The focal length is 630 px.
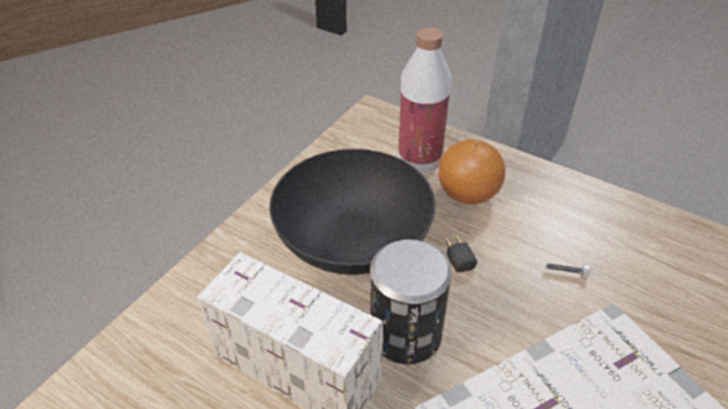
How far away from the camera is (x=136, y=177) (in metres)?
2.201

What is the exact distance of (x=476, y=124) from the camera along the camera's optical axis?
240.7 cm

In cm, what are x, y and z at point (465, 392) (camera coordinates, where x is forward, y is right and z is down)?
(61.0, 9.7, 18.0)

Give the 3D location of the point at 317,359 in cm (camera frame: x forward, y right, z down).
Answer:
(52.0, -3.9, 12.8)

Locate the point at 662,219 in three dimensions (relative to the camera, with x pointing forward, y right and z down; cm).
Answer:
(77.5, 35.9, 1.8)

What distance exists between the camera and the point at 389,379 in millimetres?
619

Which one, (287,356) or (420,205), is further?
(420,205)

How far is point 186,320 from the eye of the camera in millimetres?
668

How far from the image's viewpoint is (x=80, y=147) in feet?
7.615

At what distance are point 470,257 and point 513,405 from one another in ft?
0.553

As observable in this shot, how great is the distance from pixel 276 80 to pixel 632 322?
2169 millimetres

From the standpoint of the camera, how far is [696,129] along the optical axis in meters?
2.379

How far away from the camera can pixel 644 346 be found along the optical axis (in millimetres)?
648

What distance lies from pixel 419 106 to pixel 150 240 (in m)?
1.451

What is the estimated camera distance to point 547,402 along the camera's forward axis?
23.74 inches

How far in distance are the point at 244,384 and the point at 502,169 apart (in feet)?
1.260

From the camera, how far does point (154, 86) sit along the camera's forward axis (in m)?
2.607

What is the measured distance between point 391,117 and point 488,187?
23.1 centimetres

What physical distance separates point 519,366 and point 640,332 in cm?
13.5
